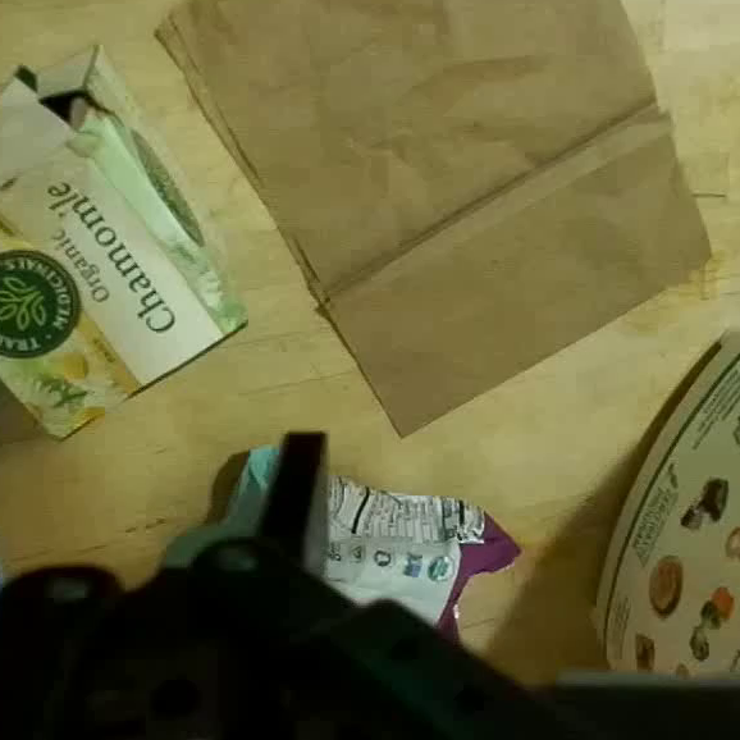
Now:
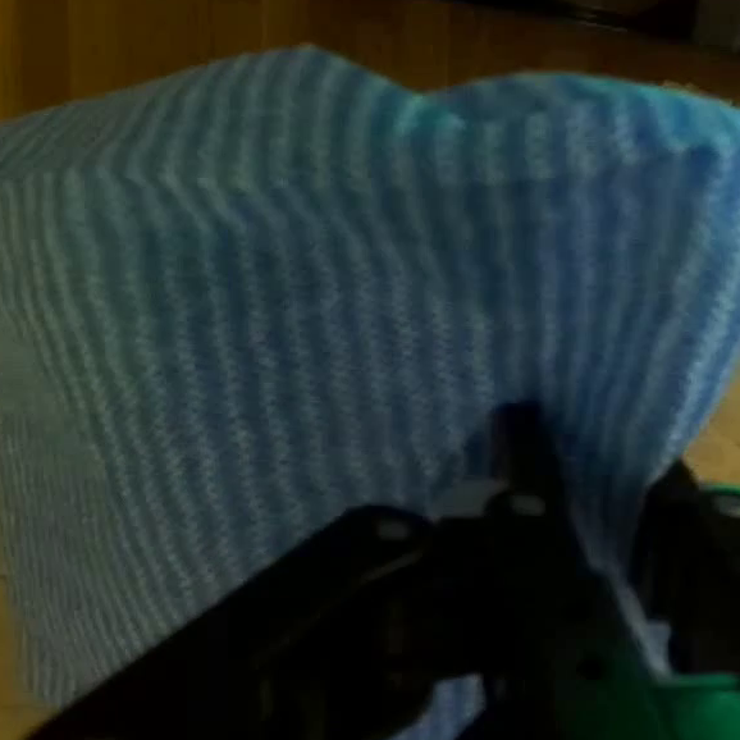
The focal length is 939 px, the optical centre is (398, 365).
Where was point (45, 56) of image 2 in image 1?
out of view
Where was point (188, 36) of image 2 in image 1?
out of view
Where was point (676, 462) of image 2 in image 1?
on the gripper
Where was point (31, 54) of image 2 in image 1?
out of view
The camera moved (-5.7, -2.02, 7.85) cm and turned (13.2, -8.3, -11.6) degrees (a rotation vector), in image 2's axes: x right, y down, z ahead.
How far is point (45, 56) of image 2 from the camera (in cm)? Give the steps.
In image 1: out of view, so can't triangulate
Estimated depth ≈ 112.2 cm
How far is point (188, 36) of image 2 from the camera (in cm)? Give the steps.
In image 1: out of view, so can't triangulate
Estimated depth ≈ 112.2 cm
